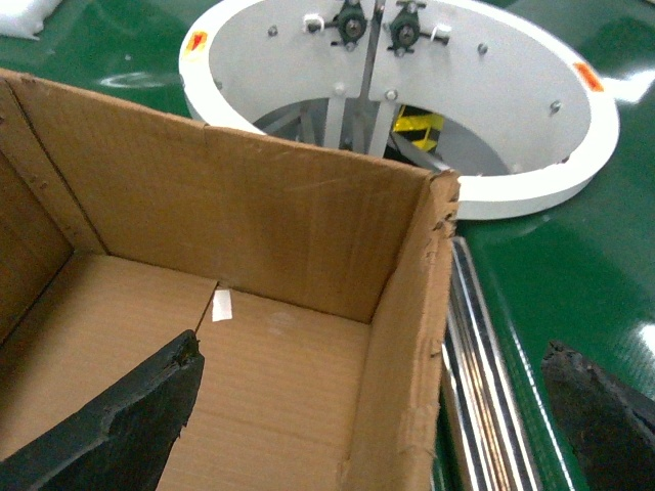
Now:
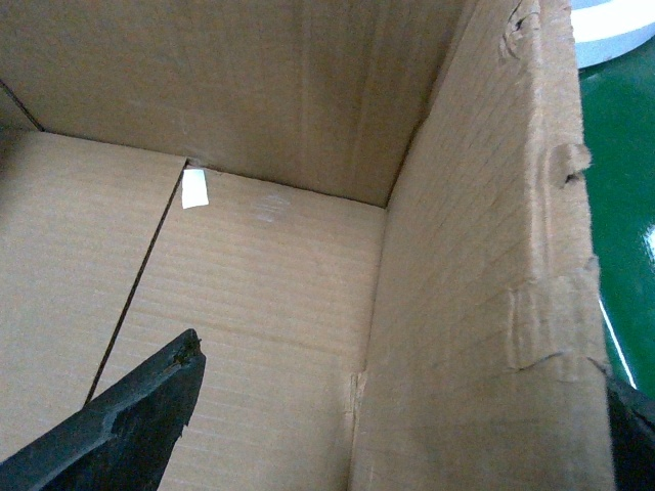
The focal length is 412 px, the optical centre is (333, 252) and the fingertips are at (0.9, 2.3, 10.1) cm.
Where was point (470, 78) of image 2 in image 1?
[411, 266]
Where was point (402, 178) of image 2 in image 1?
[381, 308]
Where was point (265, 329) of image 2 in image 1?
[271, 423]
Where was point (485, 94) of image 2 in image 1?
[414, 285]
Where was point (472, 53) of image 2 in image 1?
[413, 249]
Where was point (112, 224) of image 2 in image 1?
[157, 332]
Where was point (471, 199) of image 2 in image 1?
[401, 350]
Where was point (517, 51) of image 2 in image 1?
[424, 271]
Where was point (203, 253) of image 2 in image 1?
[225, 357]
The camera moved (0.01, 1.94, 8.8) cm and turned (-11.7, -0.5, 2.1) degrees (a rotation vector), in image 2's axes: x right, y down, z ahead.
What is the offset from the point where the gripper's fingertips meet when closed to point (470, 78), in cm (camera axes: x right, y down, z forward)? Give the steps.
In image 1: (411, 266)
Lens distortion: small
With the camera's turn undone = (411, 266) rotated by (11.7, 0.5, -2.1) degrees = (415, 178)
Shift in y = 178 - 78 = 100 px
Pixels from centre = 178 - 252 = -74 px
Depth = (focal length * move down - pixels from centre * move ahead) / shift = (412 * 1.94 - (-74) * 8.8) / 100 = (799.28 - (-651.2)) / 100 = 1450.48 / 100 = 14.5 cm
Right of the camera = (x - centre x) * depth / focal length = (470 - 333) * 14.5 / 412 = 4.8 cm
Down from the camera = (y - centre y) * depth / focal length = (78 - 252) * 14.5 / 412 = -6.1 cm
Offset = (right, down, depth) - fingertips = (4.8, -6.1, 14.5) - (0.9, 2.3, 10.1) = (3.9, -8.4, 4.4) cm
Between the fingers? no
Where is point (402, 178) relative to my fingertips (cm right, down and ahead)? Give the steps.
In image 1: (381, 308)
Lens distortion: small
With the camera's turn undone = (381, 308) rotated by (11.7, 0.5, -2.1) degrees = (385, 222)
Shift in y = 222 - 178 = 44 px
Pixels from centre = 222 - 252 = -30 px
Depth = (focal length * move down - pixels from centre * move ahead) / shift = (412 * 1.94 - (-30) * 8.8) / 44 = (799.28 - (-264)) / 44 = 1063.28 / 44 = 24.2 cm
Right of the camera = (x - centre x) * depth / focal length = (402 - 333) * 24.2 / 412 = 4.1 cm
Down from the camera = (y - centre y) * depth / focal length = (178 - 252) * 24.2 / 412 = -4.3 cm
Offset = (right, down, depth) - fingertips = (4.1, -4.3, 24.2) - (0.9, 2.3, 10.1) = (3.2, -6.6, 14.1) cm
Between the fingers? no
